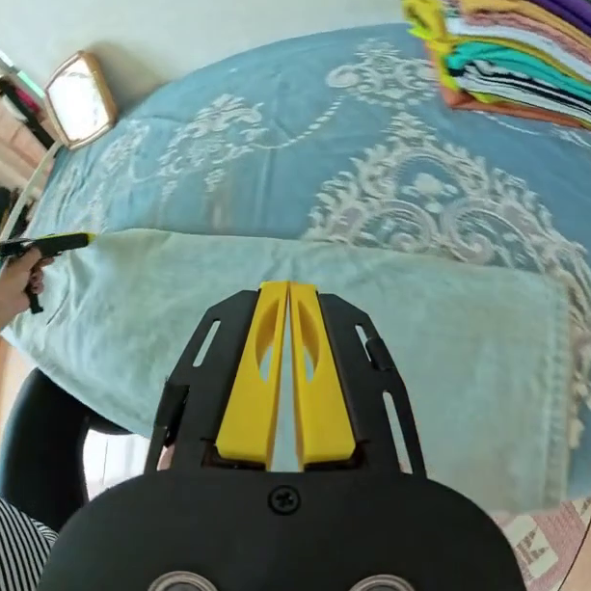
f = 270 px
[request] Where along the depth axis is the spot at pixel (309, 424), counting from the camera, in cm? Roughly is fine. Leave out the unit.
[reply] 7
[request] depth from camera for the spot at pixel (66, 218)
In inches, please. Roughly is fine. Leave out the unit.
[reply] 26
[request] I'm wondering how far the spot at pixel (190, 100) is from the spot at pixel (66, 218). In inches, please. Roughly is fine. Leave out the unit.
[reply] 21
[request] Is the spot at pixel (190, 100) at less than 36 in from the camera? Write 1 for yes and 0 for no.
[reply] 1
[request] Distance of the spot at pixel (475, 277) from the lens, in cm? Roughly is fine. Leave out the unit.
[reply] 23
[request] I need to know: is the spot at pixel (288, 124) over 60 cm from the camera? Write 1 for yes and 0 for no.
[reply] 0
